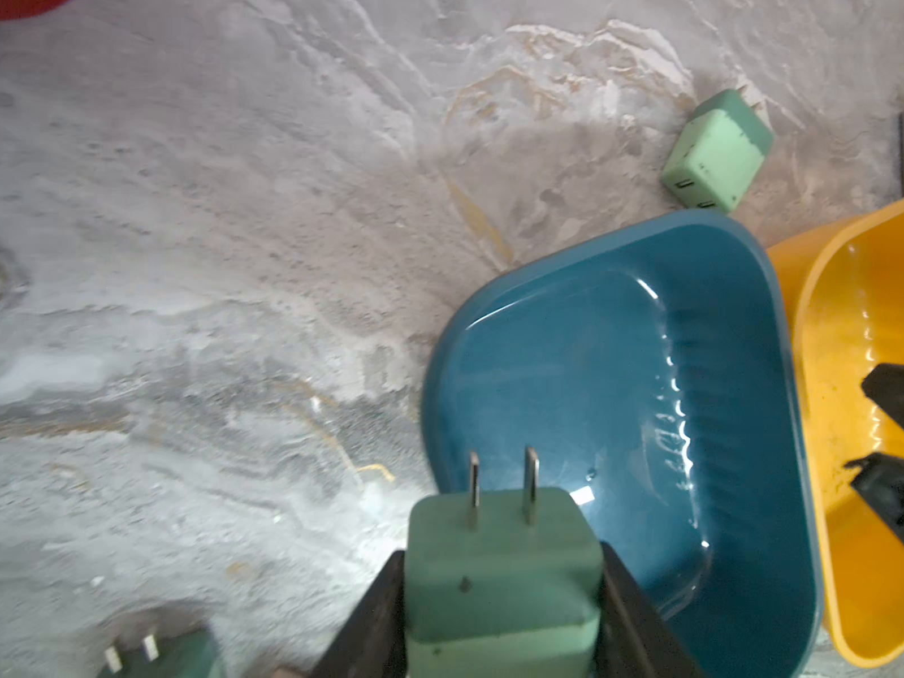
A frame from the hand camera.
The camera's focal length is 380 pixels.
Operator: So is the blue tray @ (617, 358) left of the fingers, or right of them?
Robot: For the blue tray, it's right.
Operator: how far is the blue tray in front of gripper along the direction its pointing
Measure in mm. A rough figure will do.
Robot: Looks like 128 mm.
